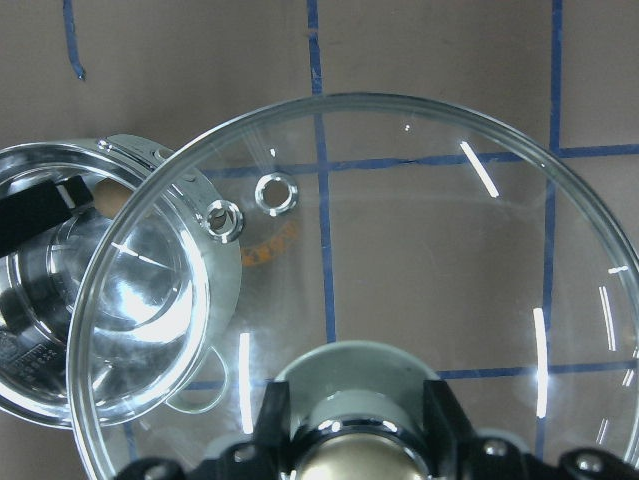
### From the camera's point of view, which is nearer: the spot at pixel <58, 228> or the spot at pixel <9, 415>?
spot at pixel <58, 228>

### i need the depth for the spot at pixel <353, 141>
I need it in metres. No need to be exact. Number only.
0.46

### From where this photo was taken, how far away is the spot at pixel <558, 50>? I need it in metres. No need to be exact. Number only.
0.45

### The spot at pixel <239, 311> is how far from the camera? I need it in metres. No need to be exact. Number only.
0.44

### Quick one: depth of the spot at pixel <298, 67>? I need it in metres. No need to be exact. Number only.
0.46

